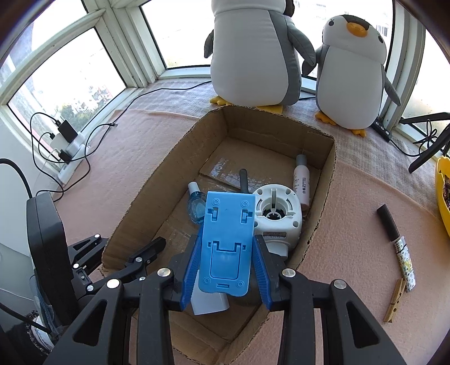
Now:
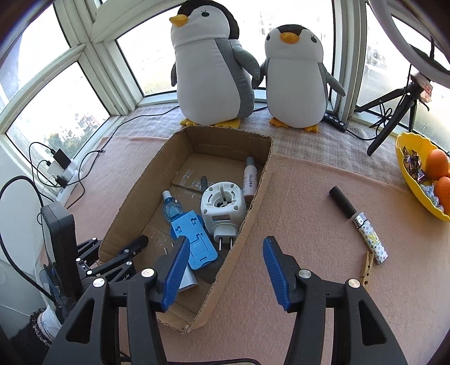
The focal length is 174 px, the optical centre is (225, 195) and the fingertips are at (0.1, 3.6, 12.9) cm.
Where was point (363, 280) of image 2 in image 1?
[393, 307]
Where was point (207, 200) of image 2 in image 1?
[256, 206]
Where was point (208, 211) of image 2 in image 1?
[259, 224]
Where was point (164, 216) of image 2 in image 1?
[189, 214]
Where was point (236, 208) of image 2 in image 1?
[296, 225]
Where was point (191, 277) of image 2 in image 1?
[224, 301]
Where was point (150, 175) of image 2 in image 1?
[174, 160]
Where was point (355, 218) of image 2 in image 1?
[397, 241]
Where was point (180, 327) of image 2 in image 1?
[208, 361]
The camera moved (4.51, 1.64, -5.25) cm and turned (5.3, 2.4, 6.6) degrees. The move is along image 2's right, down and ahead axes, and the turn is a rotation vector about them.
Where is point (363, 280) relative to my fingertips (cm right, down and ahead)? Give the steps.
Same point in image 1: (393, 307)
Lens distortion: too large to triangulate
Depth ≈ 15.0 cm
Right of the camera ≈ 17.7 cm
Down from the camera ≈ 10.9 cm
From the fingertips = (right, down, depth) - fingertips = (17.7, 10.9, 15.0) - (0.1, 3.6, 12.9) = (17.6, 7.3, 2.1) cm
Would closing now pinch that exact spot? no
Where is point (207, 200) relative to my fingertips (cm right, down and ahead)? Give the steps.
Same point in image 1: (256, 206)
Lens distortion: small
Without the rotation = (256, 206) rotated by (-5.3, -2.4, -6.6) degrees = (251, 219)
Disparity in x = 251 - 207 = 44 px
Pixels from centre = 251 - 225 = 26 px
Depth = (focal length · move right - pixels from centre · move ahead) / disparity = (174 · 4.51 - 26 · (-5.25)) / 44 = (784.74 - (-136.5)) / 44 = 921.24 / 44 = 20.9 cm
Right of the camera = (x - centre x) · depth / focal length = (207 - 225) · 20.9 / 174 = -2.2 cm
Down from the camera = (y - centre y) · depth / focal length = (200 - 195) · 20.9 / 174 = 0.6 cm
From the fingertips = (right, down, depth) - fingertips = (-2.2, 0.6, 20.9) - (0.1, 3.6, 12.9) = (-2.3, -3.0, 8.0) cm
Would closing now pinch that exact spot? no
